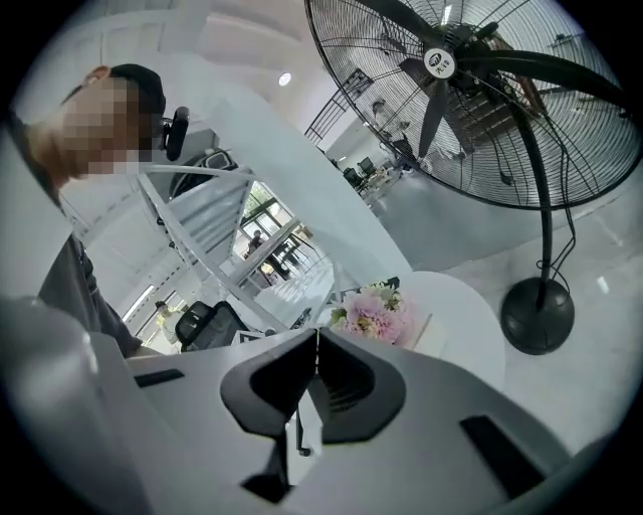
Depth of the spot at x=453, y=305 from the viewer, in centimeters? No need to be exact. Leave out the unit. 24
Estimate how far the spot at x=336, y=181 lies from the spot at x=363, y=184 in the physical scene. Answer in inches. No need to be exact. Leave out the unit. 179
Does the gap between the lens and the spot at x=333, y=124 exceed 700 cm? no
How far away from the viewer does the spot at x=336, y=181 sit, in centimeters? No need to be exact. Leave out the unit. 69
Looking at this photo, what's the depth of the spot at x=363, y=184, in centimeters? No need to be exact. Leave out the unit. 461
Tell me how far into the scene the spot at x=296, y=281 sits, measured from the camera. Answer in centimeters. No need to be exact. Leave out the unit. 147
